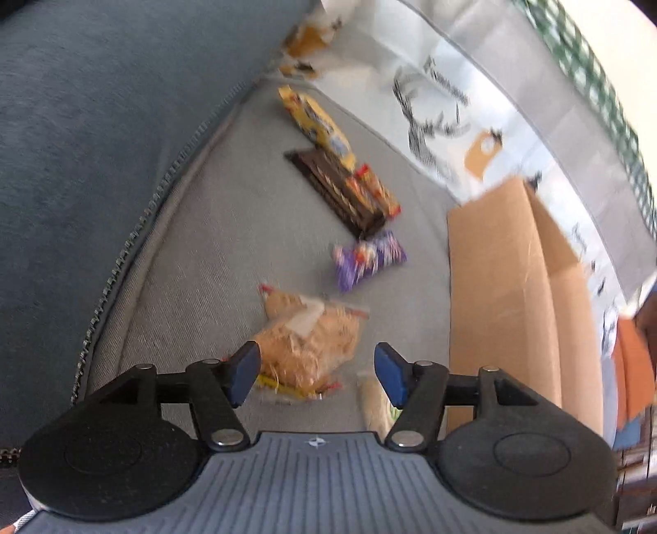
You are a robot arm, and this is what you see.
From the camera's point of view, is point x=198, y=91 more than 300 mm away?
no
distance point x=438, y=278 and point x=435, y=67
approximately 385 mm
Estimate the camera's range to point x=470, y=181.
approximately 518 mm
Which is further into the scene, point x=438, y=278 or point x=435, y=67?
point x=435, y=67
